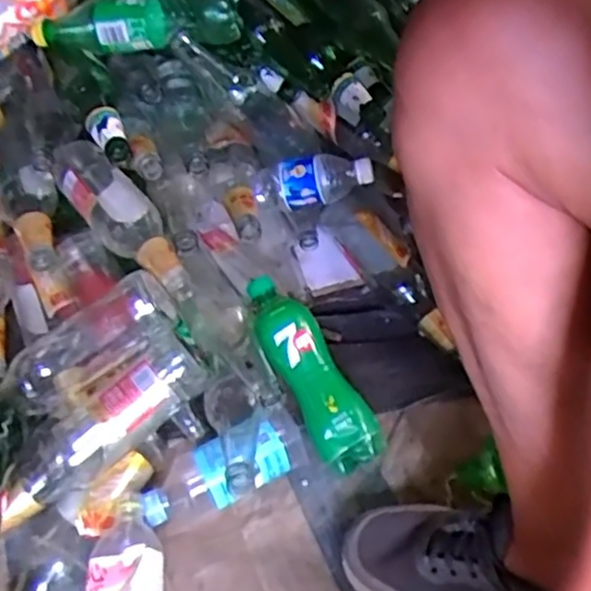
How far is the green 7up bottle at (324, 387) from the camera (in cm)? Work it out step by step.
Edges: (253, 278), (364, 462)
Real size ≈ 22.9 cm
Apparent size = √((364 − 253)² + (462 − 278)²) = 215 px
Focal length ≈ 690 px
Distance = focal length × real size ÷ apparent size = 690 × 22.9 ÷ 215 = 73.5 cm
